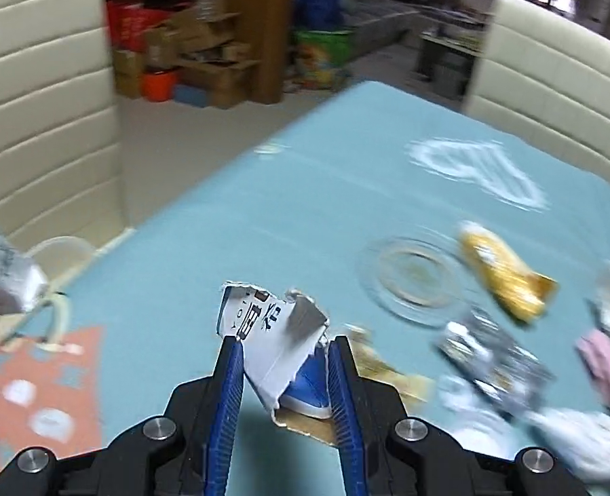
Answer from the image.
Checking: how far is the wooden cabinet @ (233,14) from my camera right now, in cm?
196.7
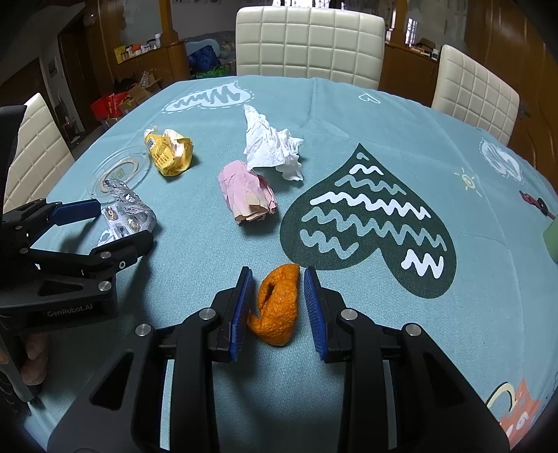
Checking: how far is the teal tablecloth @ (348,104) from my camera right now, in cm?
29.3
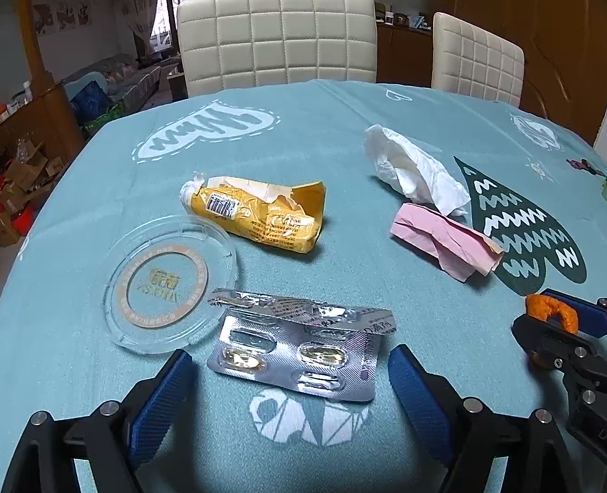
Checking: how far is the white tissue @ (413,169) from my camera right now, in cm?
16.2
